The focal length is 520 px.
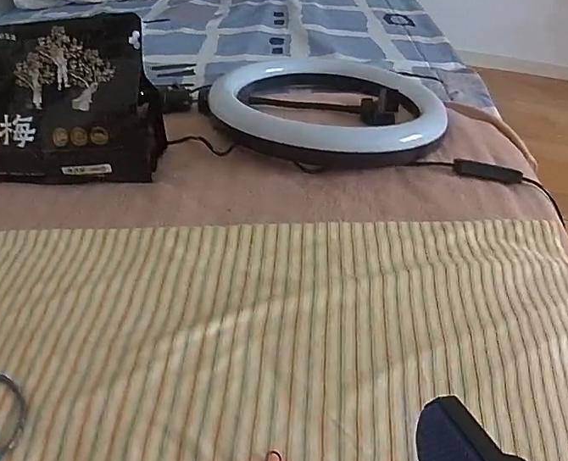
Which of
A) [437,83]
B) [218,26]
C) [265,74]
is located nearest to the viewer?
[265,74]

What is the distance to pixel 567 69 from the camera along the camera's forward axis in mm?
1619

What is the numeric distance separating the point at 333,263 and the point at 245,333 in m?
0.088

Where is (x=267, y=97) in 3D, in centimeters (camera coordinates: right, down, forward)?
(-1.6, -15.0, 57.5)

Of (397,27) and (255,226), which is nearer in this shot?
(255,226)

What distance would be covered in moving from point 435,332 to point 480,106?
16.04 inches

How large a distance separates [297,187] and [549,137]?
1.111m

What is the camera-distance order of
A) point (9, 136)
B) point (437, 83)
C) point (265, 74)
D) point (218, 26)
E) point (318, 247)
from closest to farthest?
point (318, 247) → point (9, 136) → point (265, 74) → point (437, 83) → point (218, 26)

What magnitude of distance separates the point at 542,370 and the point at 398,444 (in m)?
0.111

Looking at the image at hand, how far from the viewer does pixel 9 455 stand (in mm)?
238

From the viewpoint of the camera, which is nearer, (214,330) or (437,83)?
(214,330)

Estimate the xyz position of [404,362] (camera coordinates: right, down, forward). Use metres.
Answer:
(0.074, 0.077, 0.300)

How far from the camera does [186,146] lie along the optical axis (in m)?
0.505

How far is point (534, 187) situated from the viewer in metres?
0.473

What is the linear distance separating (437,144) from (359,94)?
16.1cm

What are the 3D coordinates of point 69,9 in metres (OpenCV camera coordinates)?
(-0.475, -0.515, 1.048)

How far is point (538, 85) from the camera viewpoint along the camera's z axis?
1565 mm

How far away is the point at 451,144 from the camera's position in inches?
20.46

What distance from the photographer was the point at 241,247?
38.1 cm

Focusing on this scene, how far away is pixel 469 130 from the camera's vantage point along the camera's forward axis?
547mm

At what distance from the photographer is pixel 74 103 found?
41.7 cm

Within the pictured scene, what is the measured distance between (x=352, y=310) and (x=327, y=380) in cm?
5.8

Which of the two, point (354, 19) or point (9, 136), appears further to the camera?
point (354, 19)
